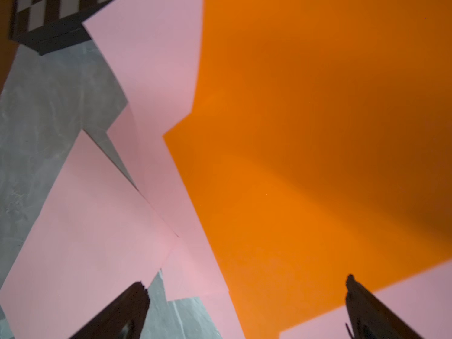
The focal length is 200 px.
Operator: Where should a robot be, left or right of the black-and-grey checkered board near (37, 13), to pull it away from the side edge of the picture it's nearest?
Robot: right
Operator: To push the black-and-grey checkered board near (37, 13) off the nearer of the photo's left and right edges, which side of it do I poke, left or right?
Robot: right
